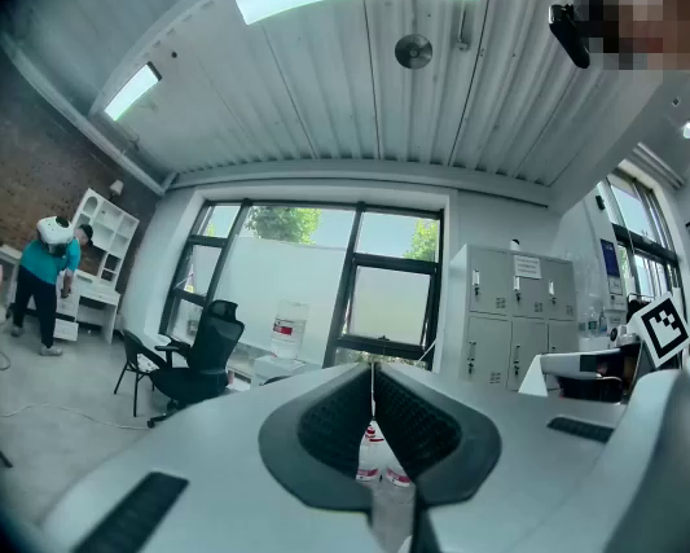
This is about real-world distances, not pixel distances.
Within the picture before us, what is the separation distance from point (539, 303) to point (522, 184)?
160.3 centimetres

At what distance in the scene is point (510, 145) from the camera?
132.5cm

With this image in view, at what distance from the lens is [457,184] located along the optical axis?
71.68 inches

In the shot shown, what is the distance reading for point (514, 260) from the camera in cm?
112.9

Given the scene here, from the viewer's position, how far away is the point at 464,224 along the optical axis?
1776 millimetres

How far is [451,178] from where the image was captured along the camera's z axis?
181.6 centimetres

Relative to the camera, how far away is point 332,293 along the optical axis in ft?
7.44

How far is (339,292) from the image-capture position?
2.12 m

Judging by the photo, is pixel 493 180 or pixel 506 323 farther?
pixel 493 180

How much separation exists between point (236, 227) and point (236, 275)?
2.401 feet

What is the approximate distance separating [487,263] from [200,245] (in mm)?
4016

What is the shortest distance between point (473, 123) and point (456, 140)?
0.25 meters

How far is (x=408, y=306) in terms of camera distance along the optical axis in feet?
6.81

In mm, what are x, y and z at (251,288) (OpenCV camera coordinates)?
(-1242, 158, 2535)

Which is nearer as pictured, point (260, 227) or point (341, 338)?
point (341, 338)

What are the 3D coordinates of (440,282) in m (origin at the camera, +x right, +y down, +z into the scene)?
(1.000, 0.074, 1.895)

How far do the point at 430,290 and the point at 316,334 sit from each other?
1357mm

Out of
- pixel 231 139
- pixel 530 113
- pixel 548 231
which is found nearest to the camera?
pixel 530 113

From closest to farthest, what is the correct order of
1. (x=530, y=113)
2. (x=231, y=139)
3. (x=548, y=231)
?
1. (x=530, y=113)
2. (x=548, y=231)
3. (x=231, y=139)

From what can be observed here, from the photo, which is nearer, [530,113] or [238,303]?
[530,113]

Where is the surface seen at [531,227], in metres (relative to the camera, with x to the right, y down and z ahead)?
(2.088, -0.554, 1.585)

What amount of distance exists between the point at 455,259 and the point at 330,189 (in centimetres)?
167.0

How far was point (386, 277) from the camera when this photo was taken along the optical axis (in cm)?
219.8
